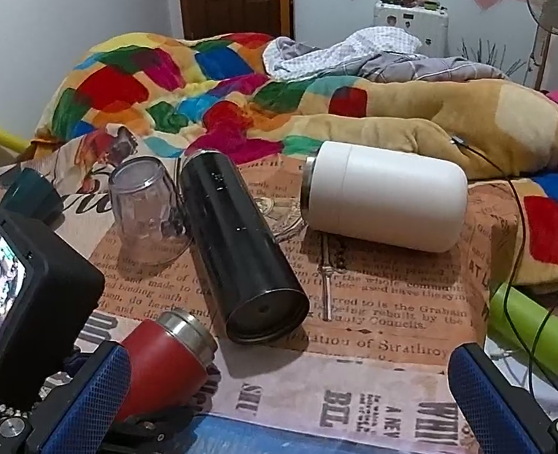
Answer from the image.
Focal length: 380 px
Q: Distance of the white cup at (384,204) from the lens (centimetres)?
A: around 30.0 centimeters
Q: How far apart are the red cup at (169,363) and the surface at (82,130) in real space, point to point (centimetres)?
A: around 65.6 centimeters
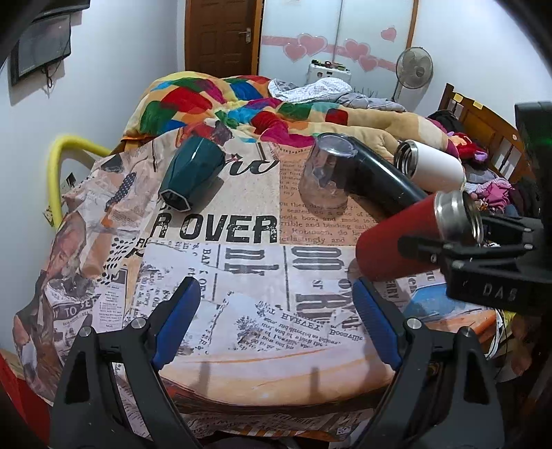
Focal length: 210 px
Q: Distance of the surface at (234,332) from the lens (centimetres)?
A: around 17.7 centimeters
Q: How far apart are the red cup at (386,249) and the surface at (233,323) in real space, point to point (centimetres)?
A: around 15.5 centimeters
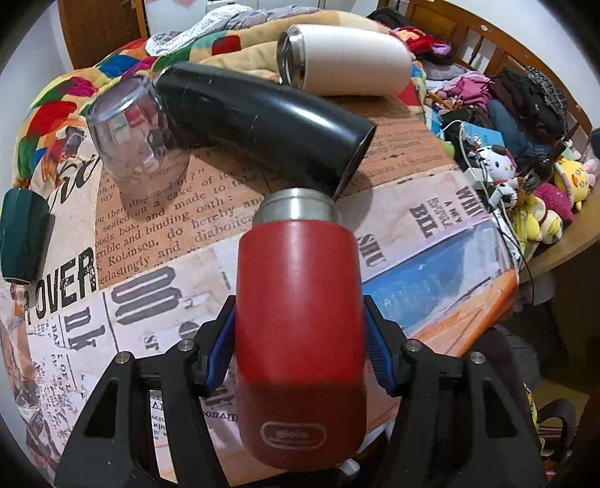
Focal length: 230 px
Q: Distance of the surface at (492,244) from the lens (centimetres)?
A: around 17.1 centimeters
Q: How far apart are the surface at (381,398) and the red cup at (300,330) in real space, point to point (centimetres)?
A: around 9.6 centimeters
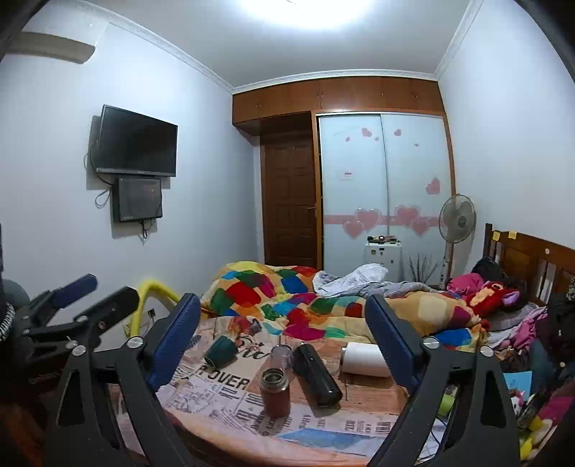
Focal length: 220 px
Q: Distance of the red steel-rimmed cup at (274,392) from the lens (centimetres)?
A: around 34.6 centimeters
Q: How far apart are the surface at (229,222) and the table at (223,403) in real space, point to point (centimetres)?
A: around 230.1 centimeters
